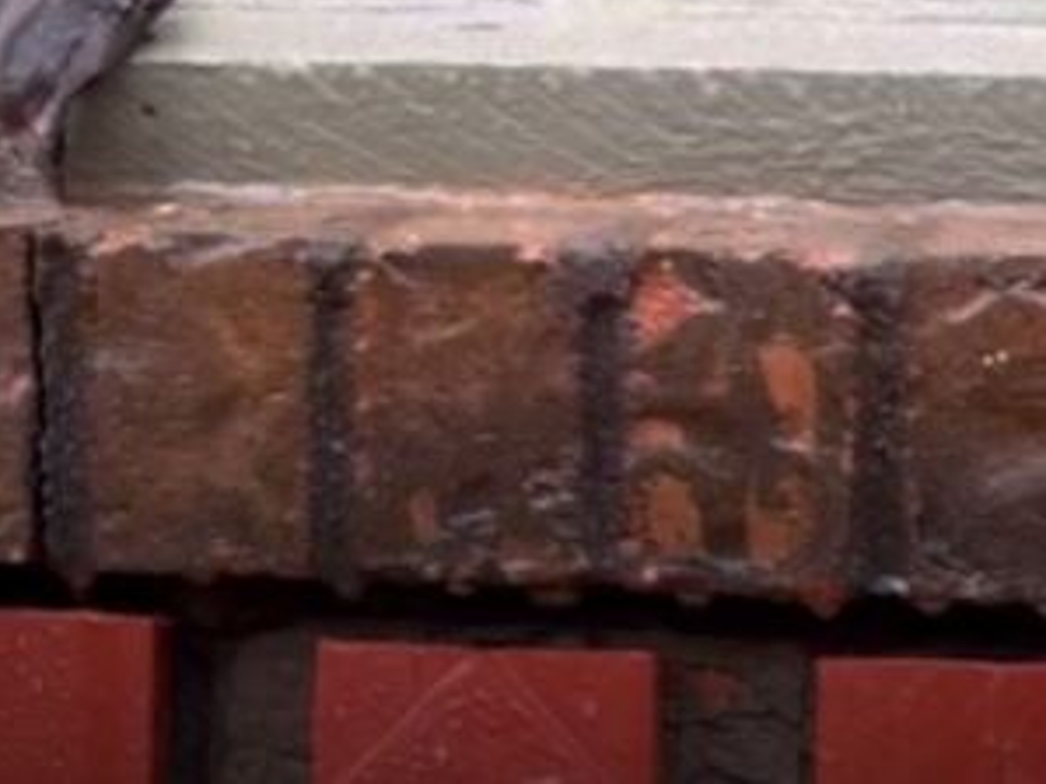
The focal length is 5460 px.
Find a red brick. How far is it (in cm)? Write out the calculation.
Location: (180, 400)
Edges: (176, 232), (180, 572)
Apparent size = √((180 − 176)² + (572 − 232)²) = 340 px
Real size ≈ 8.8 cm
Depth = focal length × real size ÷ apparent size = 5460 × 8.8 ÷ 340 = 141.3 cm
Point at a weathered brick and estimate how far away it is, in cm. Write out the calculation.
Location: (739, 421)
Edges: (732, 239), (743, 589)
Apparent size = √((743 − 732)² + (589 − 239)²) = 350 px
Real size ≈ 8.9 cm
Depth = focal length × real size ÷ apparent size = 5460 × 8.9 ÷ 350 = 138.8 cm
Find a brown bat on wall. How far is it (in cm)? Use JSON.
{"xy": [50, 47], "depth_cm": 152.4}
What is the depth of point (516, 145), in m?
1.521
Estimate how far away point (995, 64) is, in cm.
150.4
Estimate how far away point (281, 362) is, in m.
1.417
